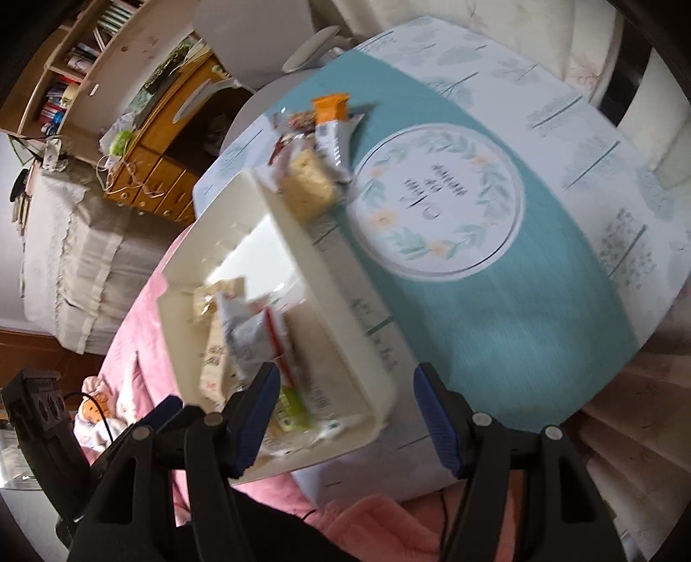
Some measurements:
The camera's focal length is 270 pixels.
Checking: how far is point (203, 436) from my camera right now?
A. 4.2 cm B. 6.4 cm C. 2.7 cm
B
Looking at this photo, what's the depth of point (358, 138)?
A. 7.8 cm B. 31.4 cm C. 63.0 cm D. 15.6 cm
B
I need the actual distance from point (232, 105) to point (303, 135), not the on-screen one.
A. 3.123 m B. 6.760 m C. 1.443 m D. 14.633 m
C
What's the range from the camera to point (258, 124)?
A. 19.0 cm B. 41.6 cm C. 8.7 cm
B
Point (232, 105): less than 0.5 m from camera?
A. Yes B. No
B
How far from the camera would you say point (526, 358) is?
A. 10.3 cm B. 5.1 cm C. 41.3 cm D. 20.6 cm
D
